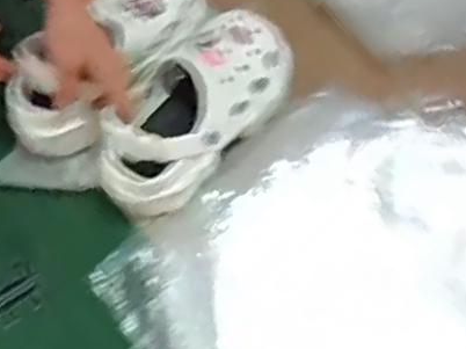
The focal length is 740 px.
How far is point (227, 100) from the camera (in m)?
0.729
